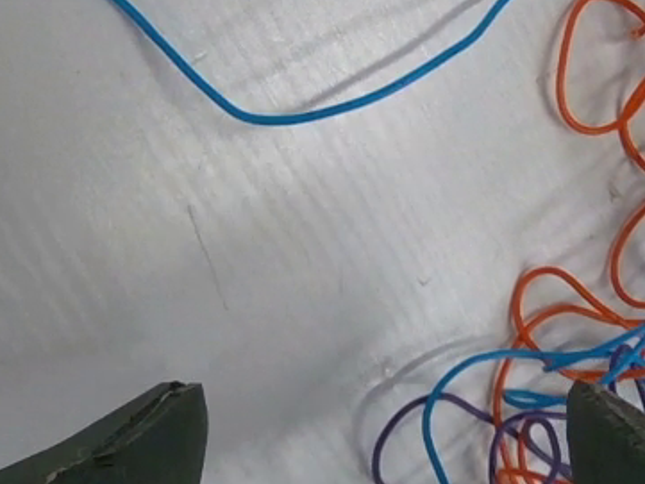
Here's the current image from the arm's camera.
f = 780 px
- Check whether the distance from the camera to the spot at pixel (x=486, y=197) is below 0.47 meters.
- Yep
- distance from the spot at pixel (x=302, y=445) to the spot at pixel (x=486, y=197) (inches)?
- 3 inches
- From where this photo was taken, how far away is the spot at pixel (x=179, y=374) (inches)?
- 7 inches
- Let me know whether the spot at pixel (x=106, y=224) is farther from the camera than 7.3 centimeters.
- Yep
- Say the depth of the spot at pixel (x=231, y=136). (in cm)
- 17 centimeters
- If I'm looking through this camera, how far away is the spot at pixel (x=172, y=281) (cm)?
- 17 centimeters
